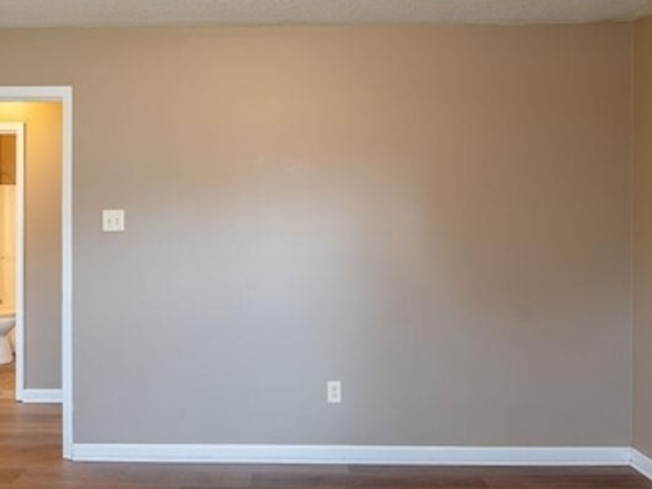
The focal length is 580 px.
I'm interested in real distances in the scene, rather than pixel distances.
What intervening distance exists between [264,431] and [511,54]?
2386 mm

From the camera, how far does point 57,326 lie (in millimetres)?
4102

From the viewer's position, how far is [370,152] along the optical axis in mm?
3075

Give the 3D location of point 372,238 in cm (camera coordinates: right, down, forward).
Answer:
(23, -3, 309)

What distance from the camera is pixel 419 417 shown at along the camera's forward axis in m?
3.14

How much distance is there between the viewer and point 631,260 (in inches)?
126

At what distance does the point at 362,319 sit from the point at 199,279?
89cm

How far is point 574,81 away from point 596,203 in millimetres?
647

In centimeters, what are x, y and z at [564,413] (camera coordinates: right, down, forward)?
(124, 88, 320)

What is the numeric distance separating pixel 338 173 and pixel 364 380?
3.61 ft

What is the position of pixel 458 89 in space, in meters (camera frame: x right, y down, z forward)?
(0.69, -0.82, 3.10)

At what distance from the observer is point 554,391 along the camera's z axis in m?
3.19

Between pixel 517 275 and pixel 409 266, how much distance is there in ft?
1.86

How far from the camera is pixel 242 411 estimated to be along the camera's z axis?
309 cm

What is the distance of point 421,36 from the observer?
3.08m

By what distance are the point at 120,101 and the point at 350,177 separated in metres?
1.29

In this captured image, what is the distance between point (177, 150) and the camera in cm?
301

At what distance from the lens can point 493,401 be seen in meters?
3.17
